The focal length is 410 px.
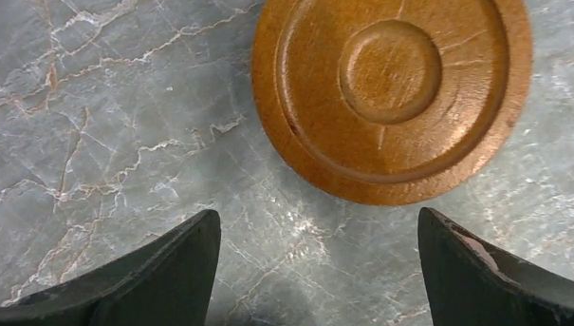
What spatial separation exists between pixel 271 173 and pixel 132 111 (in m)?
0.07

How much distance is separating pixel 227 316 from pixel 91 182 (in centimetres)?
9.2

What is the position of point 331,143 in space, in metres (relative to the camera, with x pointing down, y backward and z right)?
(-0.008, -0.170, 0.019)

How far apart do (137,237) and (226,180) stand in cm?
5.3

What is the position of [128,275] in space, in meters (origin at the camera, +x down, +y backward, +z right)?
(0.024, -0.090, -0.033)

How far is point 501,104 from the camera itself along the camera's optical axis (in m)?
0.16

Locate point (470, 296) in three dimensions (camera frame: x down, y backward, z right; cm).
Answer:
(3.2, -9.4, 4.4)

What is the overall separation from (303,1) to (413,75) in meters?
0.05

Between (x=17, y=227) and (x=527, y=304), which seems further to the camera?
(x=17, y=227)

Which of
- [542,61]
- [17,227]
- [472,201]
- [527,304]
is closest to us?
[527,304]

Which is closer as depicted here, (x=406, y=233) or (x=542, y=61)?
(x=542, y=61)

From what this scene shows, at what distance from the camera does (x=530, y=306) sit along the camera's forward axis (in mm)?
67

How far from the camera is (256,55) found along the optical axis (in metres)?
0.16

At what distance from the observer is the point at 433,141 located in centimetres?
16.5

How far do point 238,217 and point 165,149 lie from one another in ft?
0.15

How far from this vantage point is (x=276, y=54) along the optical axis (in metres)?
0.16

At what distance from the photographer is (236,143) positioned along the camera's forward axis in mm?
183

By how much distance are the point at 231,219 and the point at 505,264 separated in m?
0.13

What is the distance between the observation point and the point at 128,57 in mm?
175

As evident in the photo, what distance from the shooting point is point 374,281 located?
0.649ft

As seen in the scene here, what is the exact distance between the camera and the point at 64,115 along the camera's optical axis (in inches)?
7.30

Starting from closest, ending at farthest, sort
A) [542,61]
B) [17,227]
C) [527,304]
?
[527,304], [542,61], [17,227]

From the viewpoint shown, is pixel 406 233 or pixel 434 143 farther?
pixel 406 233
